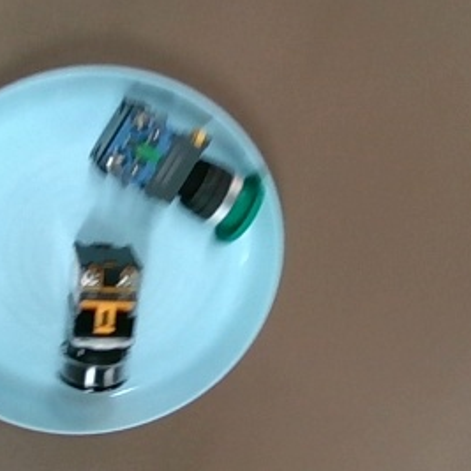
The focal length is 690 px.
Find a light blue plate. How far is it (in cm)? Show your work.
Location: (6, 189)
Opposite edges: (88, 66), (88, 433)
Apparent span = 433 - 66 = 367 px
Actual span ≈ 18.5 cm
Depth = focal length × actual span / apparent span = 690 × 18.5 / 367 = 34.8 cm
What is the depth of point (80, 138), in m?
0.320
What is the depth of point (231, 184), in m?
0.321
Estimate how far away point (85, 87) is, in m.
0.307
